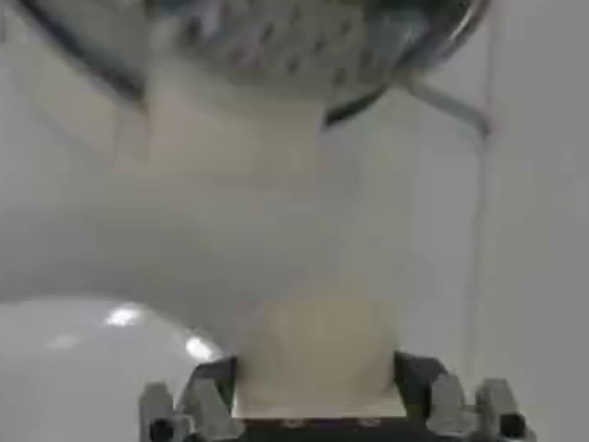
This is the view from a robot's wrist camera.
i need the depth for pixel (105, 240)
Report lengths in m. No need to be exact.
Its depth is about 0.39 m.
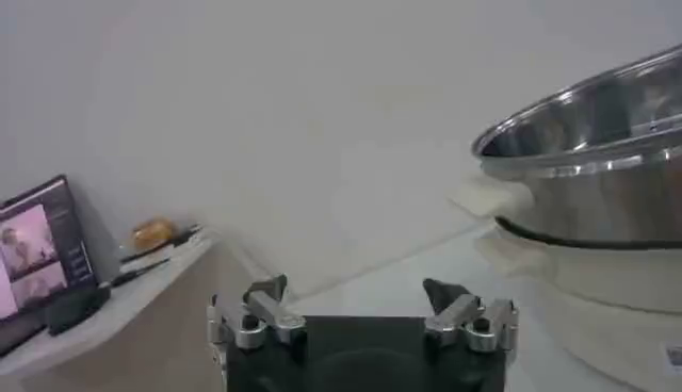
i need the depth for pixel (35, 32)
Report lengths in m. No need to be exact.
Its depth is about 0.69 m.
